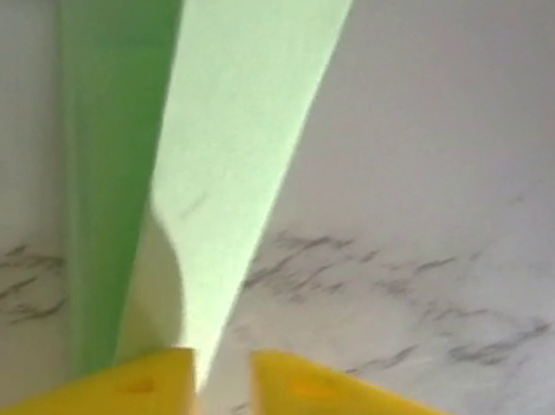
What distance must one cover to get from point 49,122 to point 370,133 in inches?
2.09

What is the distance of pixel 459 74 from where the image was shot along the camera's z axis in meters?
0.12

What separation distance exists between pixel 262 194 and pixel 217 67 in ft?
0.07

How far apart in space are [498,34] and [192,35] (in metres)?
0.06

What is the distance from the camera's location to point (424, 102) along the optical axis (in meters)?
0.12

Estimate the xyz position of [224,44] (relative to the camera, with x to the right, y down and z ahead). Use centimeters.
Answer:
(-0.7, -2.2, 9.3)

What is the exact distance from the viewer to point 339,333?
0.390ft

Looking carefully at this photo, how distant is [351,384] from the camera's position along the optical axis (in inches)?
3.19

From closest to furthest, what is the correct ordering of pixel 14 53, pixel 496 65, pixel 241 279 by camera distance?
pixel 14 53 < pixel 241 279 < pixel 496 65

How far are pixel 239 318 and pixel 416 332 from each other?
3.9cm

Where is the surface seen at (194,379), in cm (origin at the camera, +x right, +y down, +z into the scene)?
(-1.1, 2.2, 8.7)

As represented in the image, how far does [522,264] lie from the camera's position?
0.14 meters

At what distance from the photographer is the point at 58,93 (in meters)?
0.08

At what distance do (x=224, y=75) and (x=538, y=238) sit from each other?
82 mm

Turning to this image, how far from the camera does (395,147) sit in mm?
117

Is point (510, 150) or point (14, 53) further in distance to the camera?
point (510, 150)

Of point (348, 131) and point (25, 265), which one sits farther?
point (348, 131)

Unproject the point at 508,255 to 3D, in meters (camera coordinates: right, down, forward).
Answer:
(0.045, 0.009, 0.139)

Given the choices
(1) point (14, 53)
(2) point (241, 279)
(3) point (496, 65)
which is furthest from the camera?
(3) point (496, 65)

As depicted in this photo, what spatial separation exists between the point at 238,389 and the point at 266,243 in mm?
24

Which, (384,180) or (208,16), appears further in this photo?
(384,180)

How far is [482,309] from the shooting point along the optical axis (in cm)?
13.8

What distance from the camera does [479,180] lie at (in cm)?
13.0
